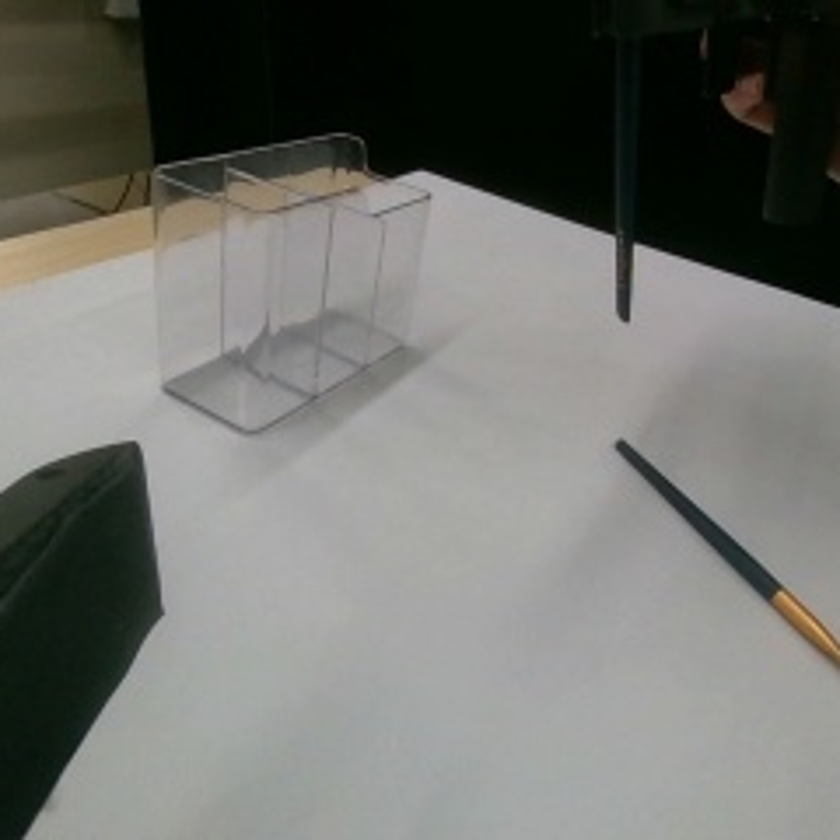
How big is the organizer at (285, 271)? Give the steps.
Real span ≈ 13.0 cm
Opposite edges: (288, 143), (299, 412)
Span in the image = √((299 − 288)² + (412 − 143)²) = 269 px
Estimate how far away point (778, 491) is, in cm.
36.2
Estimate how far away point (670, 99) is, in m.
0.92
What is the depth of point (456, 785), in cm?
21.2
